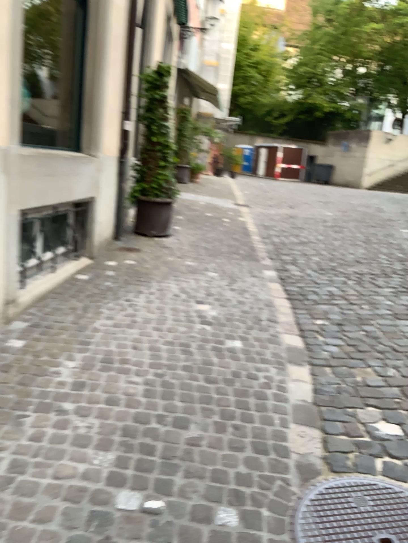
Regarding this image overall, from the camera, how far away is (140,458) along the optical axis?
203 centimetres

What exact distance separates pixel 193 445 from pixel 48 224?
251cm

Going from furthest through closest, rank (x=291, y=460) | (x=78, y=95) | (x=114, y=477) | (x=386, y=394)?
(x=78, y=95) → (x=386, y=394) → (x=291, y=460) → (x=114, y=477)

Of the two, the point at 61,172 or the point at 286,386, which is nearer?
the point at 286,386

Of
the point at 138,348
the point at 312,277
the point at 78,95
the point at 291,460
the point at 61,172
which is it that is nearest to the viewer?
the point at 291,460

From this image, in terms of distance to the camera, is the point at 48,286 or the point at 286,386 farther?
the point at 48,286

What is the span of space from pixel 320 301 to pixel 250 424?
2140 millimetres

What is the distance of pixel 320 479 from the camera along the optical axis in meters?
2.06

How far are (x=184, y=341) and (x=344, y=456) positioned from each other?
1.33 metres

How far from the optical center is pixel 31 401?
2.32 meters

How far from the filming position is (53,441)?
6.78 feet

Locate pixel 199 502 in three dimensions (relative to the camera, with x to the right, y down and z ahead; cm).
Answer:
(-2, 94, 183)

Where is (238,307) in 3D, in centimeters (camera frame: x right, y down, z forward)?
(29, 33, 394)

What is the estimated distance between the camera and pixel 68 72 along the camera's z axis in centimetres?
444

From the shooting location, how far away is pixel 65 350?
2850 mm

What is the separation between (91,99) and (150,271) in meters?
1.74

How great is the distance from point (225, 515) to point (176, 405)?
75 cm

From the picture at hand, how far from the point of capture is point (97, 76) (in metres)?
4.27

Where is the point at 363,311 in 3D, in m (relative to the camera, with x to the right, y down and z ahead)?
(1.40, 0.37, 4.03)

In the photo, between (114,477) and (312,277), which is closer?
(114,477)

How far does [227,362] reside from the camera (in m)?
2.97

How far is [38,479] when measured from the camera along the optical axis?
1850 millimetres

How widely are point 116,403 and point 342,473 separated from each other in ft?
3.80
